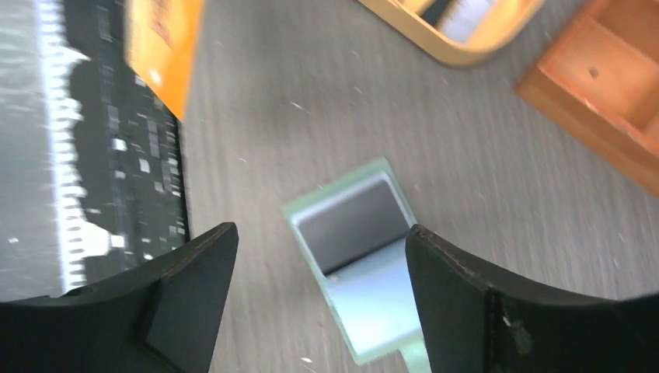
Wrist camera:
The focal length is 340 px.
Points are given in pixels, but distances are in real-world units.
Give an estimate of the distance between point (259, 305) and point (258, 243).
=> Approximately 5.7 cm.
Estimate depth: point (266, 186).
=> Roughly 31.4 cm.
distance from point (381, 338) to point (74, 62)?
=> Around 39.7 cm.
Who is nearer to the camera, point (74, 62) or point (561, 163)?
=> It looks like point (561, 163) is nearer.
